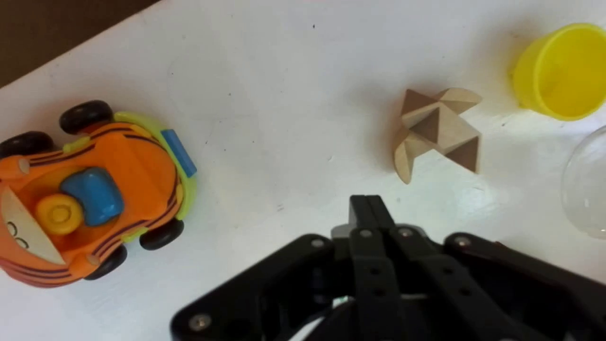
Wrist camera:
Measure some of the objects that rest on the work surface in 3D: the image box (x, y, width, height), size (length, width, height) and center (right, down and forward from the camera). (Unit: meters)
wooden geometric block: [394, 88, 87, 96], [0.057, 0.056, 0.043], [0.087, -0.025, 0.230] m

